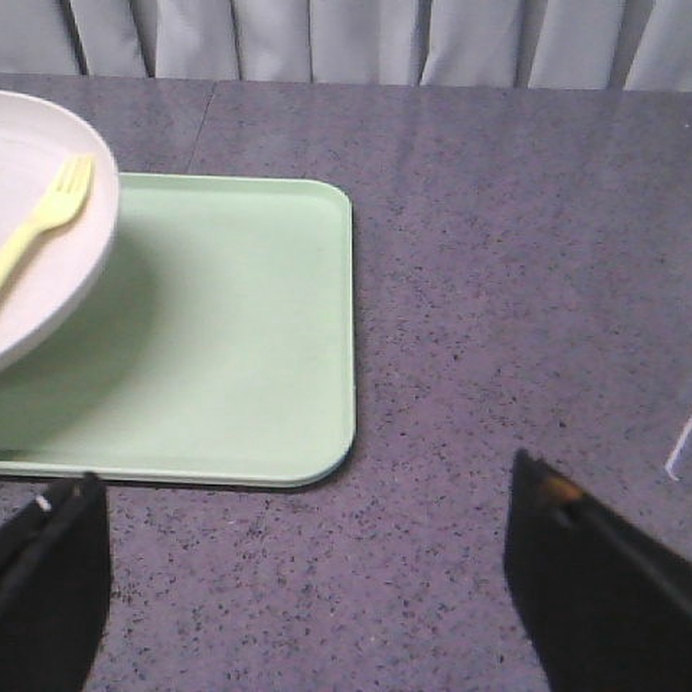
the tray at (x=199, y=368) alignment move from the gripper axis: Left by 6 cm, down by 9 cm.
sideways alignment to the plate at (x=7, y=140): Left by 18 cm.
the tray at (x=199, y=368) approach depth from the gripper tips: 26 cm.
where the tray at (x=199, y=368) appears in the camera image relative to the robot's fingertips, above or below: Above.
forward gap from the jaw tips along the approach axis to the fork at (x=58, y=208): 31 cm.
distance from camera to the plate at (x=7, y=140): 44 cm.
